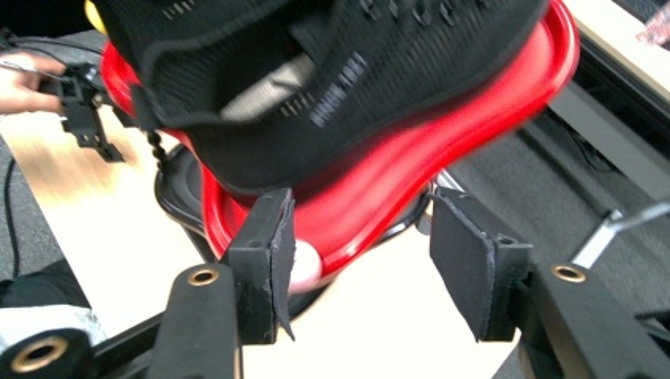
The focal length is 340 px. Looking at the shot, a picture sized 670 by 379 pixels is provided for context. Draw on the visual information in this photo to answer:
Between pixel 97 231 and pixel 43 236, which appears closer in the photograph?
pixel 97 231

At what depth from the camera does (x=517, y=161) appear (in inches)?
67.84

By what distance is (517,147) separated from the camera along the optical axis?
1.77 m

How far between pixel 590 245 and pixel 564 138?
65.4 centimetres

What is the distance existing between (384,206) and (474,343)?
0.46 m

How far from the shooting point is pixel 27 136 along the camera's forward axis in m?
0.55

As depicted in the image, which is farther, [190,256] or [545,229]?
[545,229]

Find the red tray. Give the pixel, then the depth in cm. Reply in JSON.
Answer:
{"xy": [410, 172], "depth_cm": 23.0}

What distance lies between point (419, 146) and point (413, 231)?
42.8 centimetres

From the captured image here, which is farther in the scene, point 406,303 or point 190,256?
point 406,303

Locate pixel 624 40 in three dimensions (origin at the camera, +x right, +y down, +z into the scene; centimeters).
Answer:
(64.1, -33.0, 75.4)

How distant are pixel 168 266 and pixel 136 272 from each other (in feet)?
0.14

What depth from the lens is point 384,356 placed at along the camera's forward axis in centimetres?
52.1

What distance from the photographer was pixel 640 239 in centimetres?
166.9

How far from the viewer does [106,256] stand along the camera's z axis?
49.4cm

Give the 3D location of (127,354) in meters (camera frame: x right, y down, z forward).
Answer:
(-0.037, 0.029, 0.061)

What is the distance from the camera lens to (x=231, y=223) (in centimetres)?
24.2

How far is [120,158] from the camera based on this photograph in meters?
0.51
